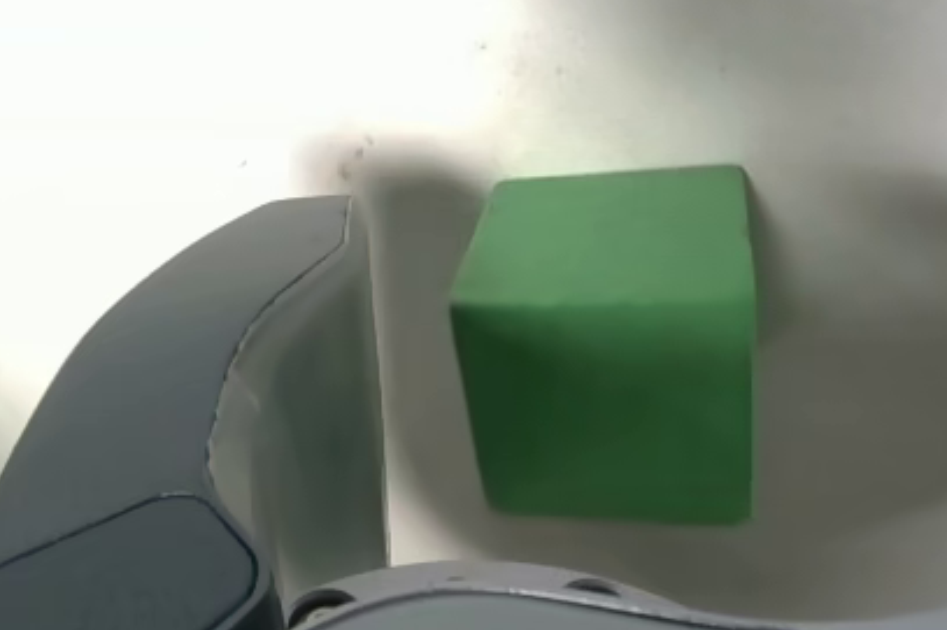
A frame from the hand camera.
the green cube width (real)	3.8 cm.
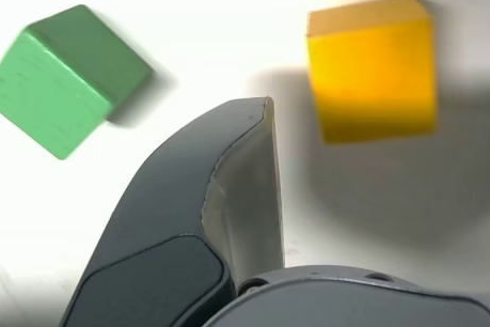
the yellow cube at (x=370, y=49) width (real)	4.0 cm.
